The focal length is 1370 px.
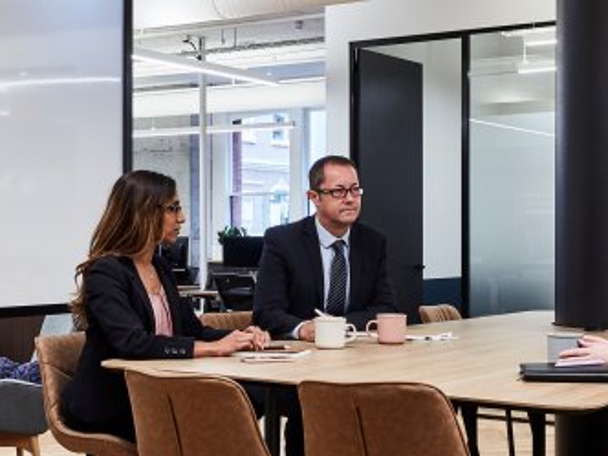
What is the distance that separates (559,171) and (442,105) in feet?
12.3

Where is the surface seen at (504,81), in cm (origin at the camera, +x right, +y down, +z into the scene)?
(124, -91, 856)

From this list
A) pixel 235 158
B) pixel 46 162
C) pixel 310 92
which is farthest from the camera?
pixel 235 158

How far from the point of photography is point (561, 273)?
5339 mm

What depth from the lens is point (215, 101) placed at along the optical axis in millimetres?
16410

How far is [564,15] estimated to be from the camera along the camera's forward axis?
5363mm

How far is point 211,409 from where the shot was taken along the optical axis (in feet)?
10.1

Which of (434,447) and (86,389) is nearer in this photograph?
(434,447)

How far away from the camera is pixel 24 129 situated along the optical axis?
196 inches

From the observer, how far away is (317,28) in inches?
567

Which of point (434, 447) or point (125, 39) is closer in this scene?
point (434, 447)

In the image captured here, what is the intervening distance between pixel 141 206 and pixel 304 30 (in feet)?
35.7

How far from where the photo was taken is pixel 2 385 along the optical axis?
5.74 m

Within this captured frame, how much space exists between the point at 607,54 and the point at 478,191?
3.57 meters

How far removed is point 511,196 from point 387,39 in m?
1.28

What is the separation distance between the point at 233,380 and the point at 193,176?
16770mm

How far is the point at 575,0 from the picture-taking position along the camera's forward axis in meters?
5.28

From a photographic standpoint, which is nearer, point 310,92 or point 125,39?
point 125,39

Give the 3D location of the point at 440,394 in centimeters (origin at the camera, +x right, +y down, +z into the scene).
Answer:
(27, 33, 273)

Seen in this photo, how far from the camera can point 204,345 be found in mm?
3737

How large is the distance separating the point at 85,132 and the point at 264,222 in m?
14.5

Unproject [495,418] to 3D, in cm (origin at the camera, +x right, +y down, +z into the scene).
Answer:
(114, 114, 822)

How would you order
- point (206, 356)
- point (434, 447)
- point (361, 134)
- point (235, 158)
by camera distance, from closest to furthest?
point (434, 447)
point (206, 356)
point (361, 134)
point (235, 158)
